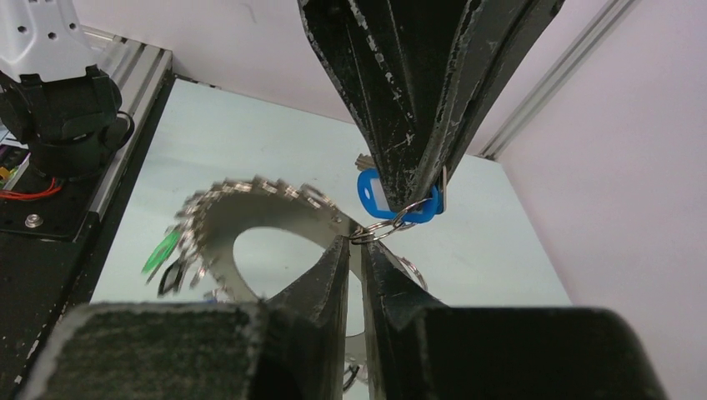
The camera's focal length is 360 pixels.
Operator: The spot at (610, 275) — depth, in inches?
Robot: About 22.9 inches.
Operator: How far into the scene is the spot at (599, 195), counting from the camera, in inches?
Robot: About 24.6 inches.
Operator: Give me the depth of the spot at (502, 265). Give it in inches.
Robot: About 24.5 inches.
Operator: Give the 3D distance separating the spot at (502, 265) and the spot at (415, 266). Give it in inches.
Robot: About 7.2 inches.
